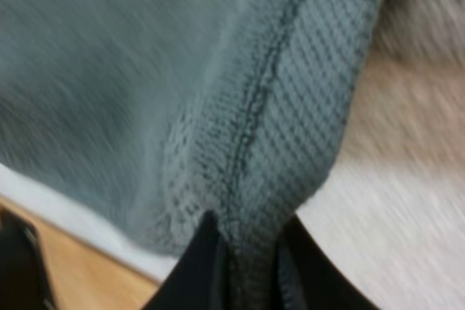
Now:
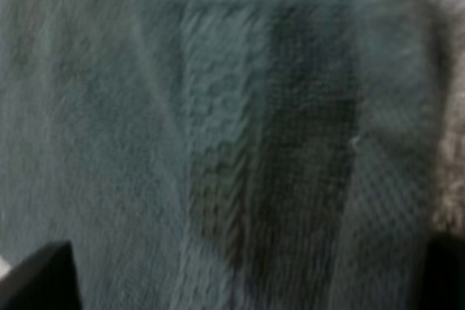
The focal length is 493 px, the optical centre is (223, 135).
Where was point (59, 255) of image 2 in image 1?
on the gripper
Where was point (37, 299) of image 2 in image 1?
on the gripper
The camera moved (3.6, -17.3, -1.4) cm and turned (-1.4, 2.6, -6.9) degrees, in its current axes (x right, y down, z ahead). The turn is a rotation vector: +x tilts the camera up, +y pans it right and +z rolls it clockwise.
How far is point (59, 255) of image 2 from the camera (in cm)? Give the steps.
Same point in image 1: it moves with the camera, so can't triangulate
Estimated depth ≈ 9.4 cm
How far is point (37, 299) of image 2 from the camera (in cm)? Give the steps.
Same point in image 1: it moves with the camera, so can't triangulate
Estimated depth ≈ 8.5 cm
